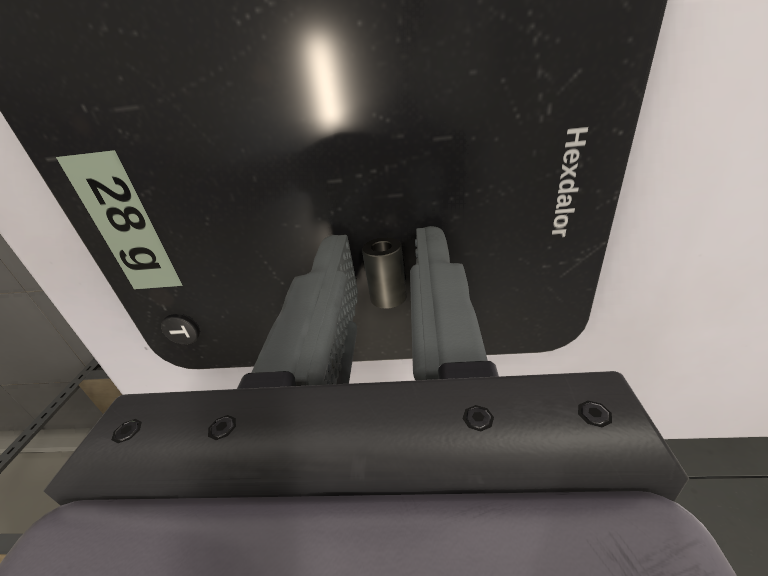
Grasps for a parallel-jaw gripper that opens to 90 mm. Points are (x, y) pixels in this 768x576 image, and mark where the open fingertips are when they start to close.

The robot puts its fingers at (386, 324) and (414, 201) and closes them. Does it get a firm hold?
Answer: Yes

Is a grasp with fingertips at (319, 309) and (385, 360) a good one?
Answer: No

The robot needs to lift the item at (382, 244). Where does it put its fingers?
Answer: [[341, 271], [431, 263]]

